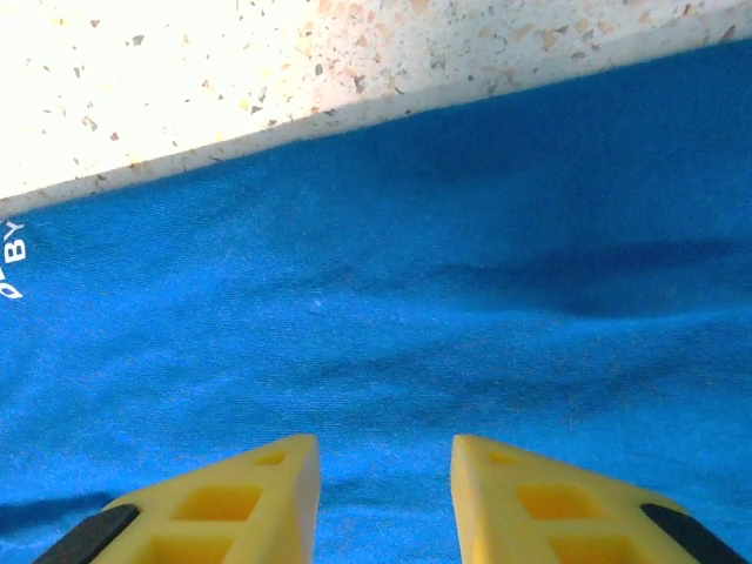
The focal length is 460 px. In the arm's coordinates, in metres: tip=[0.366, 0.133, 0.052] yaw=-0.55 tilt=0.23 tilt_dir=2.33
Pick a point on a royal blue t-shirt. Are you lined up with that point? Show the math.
Royal blue t-shirt: at (518, 269)
Where the gripper would land: (413, 360)
Gap right in the image ≈ 0.025 m
Gap up in the image ≈ 0.028 m
Image right, in the arm's axes = (cos(yaw), sin(yaw)) = (cos(-0.55), sin(-0.55)) = (0.853, -0.523)
Image up, in the arm's axes = (-sin(yaw), cos(yaw)) = (0.523, 0.853)
Move = gap right × image right + gap up × image up = 0.025 × (0.853, -0.523) + 0.028 × (0.523, 0.853) = (0.036, 0.011) m
Goal = tip + move = (0.366, 0.133) + (0.036, 0.011) = (0.402, 0.144) m
Length of the move = √(0.036² + 0.011²) = 0.038 m
Lined up (within 0.02 m)? 0.038 ≥ 0.02, so no
